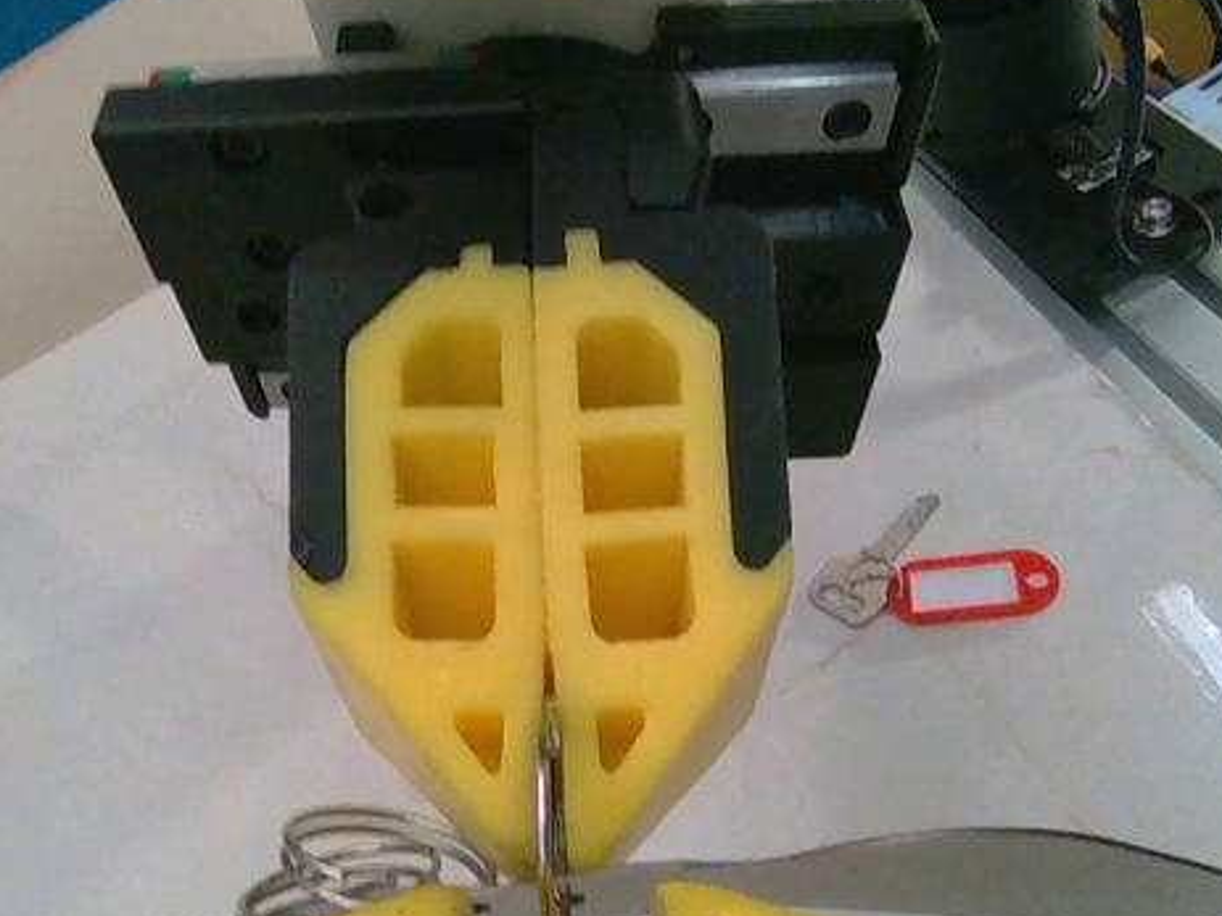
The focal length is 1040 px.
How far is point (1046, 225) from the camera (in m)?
0.364
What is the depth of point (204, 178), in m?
0.124
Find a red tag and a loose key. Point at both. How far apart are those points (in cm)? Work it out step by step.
Red tag: pixel (977, 584), depth ≈ 31.0 cm
Loose key: pixel (861, 566), depth ≈ 33.0 cm
Difference across the image ≈ 2.9 cm
Depth difference = 33.0 - 31.0 = 2.0 cm
Distance = √(difference across the image² + depth difference²) = √(2.9² + 2.0²) = 3.5 cm
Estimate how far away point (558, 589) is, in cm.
10.3
